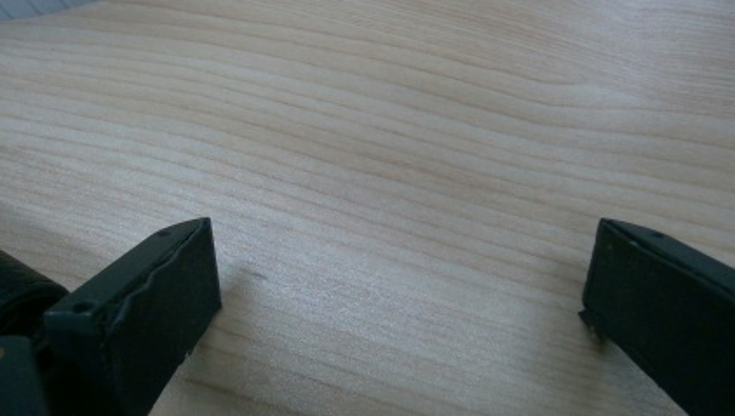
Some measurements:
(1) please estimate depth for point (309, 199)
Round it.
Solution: around 0.11 meters
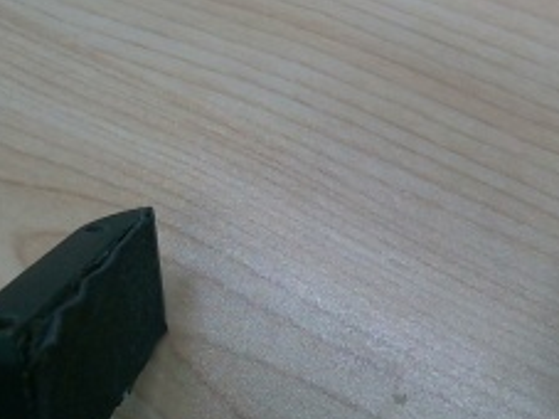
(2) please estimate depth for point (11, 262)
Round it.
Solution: around 0.11 meters
